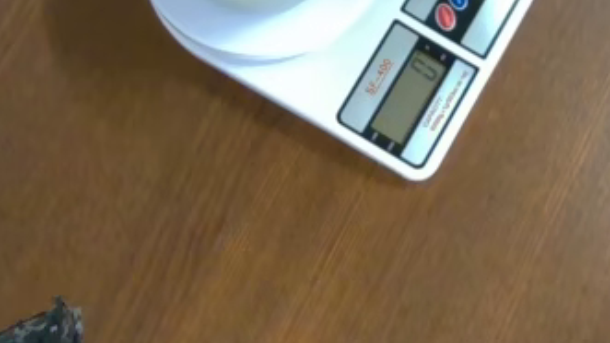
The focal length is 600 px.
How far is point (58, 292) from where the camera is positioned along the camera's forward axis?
1.192 ft

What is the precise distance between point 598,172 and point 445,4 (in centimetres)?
13.0

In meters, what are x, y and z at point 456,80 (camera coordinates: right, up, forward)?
(0.086, 0.052, 0.329)

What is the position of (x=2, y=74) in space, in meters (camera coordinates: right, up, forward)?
(-0.187, 0.061, 0.391)

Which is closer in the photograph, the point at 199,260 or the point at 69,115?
the point at 199,260

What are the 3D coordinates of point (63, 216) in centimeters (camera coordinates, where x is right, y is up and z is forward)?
(-14.1, -2.6, 37.0)

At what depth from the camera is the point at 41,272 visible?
367 mm

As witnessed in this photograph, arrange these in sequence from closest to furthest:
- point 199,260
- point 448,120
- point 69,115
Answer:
point 448,120 → point 199,260 → point 69,115

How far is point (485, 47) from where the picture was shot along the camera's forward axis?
330mm

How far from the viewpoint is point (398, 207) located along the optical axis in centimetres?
34.0

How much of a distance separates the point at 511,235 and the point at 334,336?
11.3 centimetres

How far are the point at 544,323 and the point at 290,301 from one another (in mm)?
141

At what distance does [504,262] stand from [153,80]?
234 mm

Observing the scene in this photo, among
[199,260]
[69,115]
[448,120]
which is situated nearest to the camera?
[448,120]

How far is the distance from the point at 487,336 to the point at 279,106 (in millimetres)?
177

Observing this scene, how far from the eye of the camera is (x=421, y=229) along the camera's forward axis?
0.336m

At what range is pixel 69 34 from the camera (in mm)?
388

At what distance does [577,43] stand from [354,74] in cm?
13.6

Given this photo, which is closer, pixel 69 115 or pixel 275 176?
pixel 275 176

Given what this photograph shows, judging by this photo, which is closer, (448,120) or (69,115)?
(448,120)

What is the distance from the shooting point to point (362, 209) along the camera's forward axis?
13.50 inches

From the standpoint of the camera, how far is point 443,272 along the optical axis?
331mm

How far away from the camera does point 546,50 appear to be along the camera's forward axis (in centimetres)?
34.0
